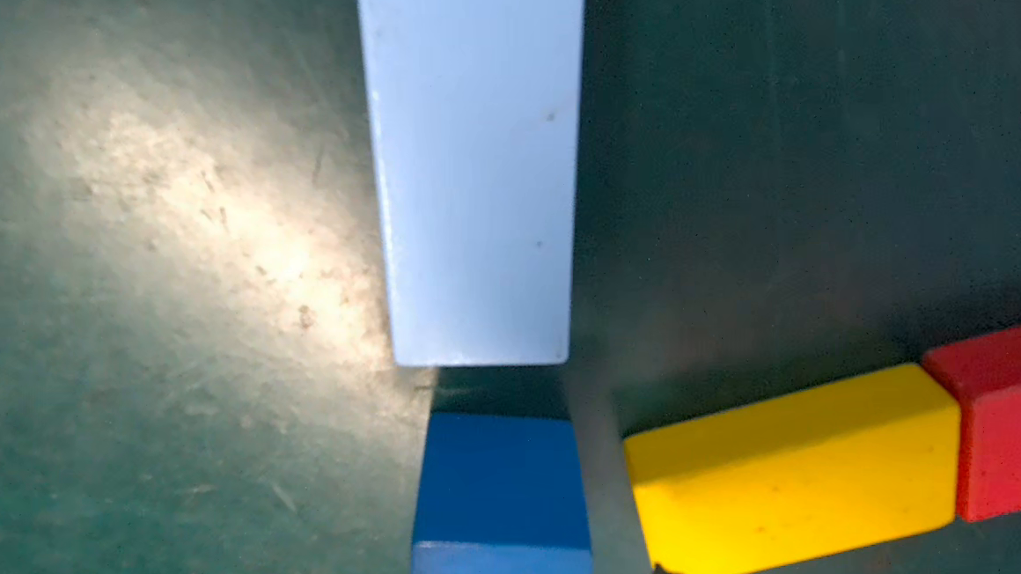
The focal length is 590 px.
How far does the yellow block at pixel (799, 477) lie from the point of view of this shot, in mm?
about 110 mm
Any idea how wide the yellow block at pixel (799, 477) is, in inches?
about 1.2 in
